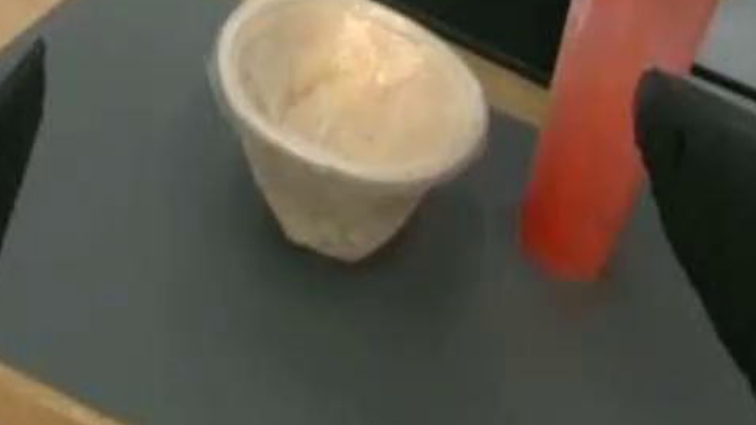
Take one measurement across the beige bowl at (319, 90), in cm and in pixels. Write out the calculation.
Actual size ≈ 14.2 cm
Endpoints: (239, 6), (423, 198)
Apparent size = √((423 - 239)² + (198 - 6)²) = 266 px
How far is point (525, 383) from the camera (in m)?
0.385
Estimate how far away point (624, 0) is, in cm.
41.3
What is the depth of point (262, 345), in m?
0.354
